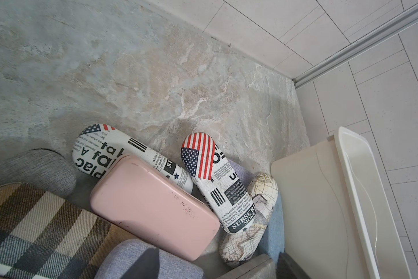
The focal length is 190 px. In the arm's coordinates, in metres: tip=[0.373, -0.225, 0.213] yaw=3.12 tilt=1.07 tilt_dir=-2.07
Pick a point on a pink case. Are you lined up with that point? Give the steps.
Pink case: pixel (154, 202)
Spot straight below the gripper: (132, 246)
Offset right in the image ≈ 0.022 m
Offset up in the image ≈ 0.042 m
Image right, in the arm's axes = (cos(yaw), sin(yaw)) = (cos(3.12), sin(3.12)) = (-1.000, 0.022)
Image up, in the arm's axes = (-sin(yaw), cos(yaw)) = (-0.022, -1.000)
Move = offset right × image right + offset up × image up = 0.022 × (-1.000, 0.022) + 0.042 × (-0.022, -1.000) = (-0.023, -0.042) m
New position = tip + move = (0.373, -0.225) + (-0.023, -0.042) = (0.350, -0.267) m
Distance to move = √((-0.023)² + (-0.042)²) = 0.048 m
Lined up (within 0.02 m)? 0.048 ≥ 0.02, so no
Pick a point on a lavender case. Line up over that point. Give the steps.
Lavender case: pixel (179, 276)
Spot straight below the gripper: (132, 246)
Offset right in the image ≈ 0.058 m
Offset up in the image ≈ -0.030 m
Image right, in the arm's axes = (cos(yaw), sin(yaw)) = (cos(3.12), sin(3.12)) = (-1.000, 0.022)
Image up, in the arm's axes = (-sin(yaw), cos(yaw)) = (-0.022, -1.000)
Move = offset right × image right + offset up × image up = 0.058 × (-1.000, 0.022) + (-0.030) × (-0.022, -1.000) = (-0.057, 0.031) m
New position = tip + move = (0.373, -0.225) + (-0.057, 0.031) = (0.316, -0.194) m
Distance to move = √((-0.057)² + 0.031²) = 0.065 m
Lined up already (within 0.02 m)? 0.065 ≥ 0.02, so no
